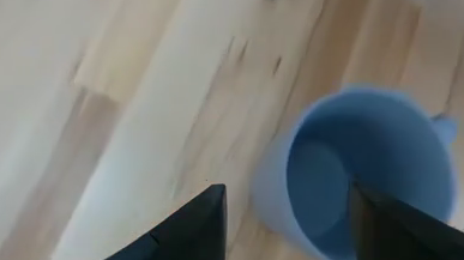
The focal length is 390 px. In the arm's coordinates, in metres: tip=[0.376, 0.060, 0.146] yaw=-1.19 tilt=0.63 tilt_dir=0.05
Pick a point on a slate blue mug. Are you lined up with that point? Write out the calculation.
Slate blue mug: pixel (393, 164)
Going straight down, the gripper lands at: (212, 215)
Offset right in the image ≈ 0.094 m
Offset up in the image ≈ 0.027 m
Image right, in the arm's axes = (cos(yaw), sin(yaw)) = (cos(-1.19), sin(-1.19)) = (0.372, -0.928)
Image up, in the arm's axes = (-sin(yaw), cos(yaw)) = (0.928, 0.372)
Move = offset right × image right + offset up × image up = 0.094 × (0.372, -0.928) + 0.027 × (0.928, 0.372) = (0.060, -0.077) m
Target = tip + move = (0.376, 0.060) + (0.060, -0.077) = (0.436, -0.017) m
Distance to move = √(0.060² + (-0.077)²) = 0.098 m
Lined up (within 0.02 m)? 0.098 ≥ 0.02, so no
